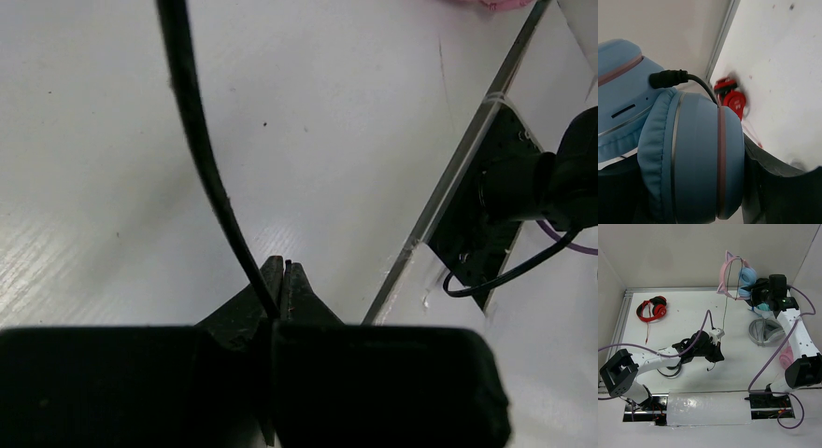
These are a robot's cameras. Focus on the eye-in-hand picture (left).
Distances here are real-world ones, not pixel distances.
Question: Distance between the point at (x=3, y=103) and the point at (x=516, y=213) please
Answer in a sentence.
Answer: Measured point to point, the point at (x=3, y=103) and the point at (x=516, y=213) are 40.1 cm apart.

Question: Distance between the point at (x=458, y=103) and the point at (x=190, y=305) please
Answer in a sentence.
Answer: Measured point to point, the point at (x=458, y=103) and the point at (x=190, y=305) are 32.8 cm apart.

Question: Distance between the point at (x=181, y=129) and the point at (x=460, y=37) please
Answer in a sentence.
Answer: Measured point to point, the point at (x=181, y=129) and the point at (x=460, y=37) are 31.7 cm apart.

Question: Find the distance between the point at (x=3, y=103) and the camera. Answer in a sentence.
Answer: The point at (x=3, y=103) sits 19.1 cm from the camera.

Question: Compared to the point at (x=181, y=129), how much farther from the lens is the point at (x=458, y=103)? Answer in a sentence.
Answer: The additional distance from the camera to the point at (x=458, y=103), beyond the point at (x=181, y=129), is 14.2 cm.

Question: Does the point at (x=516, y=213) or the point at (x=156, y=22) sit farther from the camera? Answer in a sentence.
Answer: Looking at the point at (x=516, y=213) and the point at (x=156, y=22), the one further back is the point at (x=516, y=213).

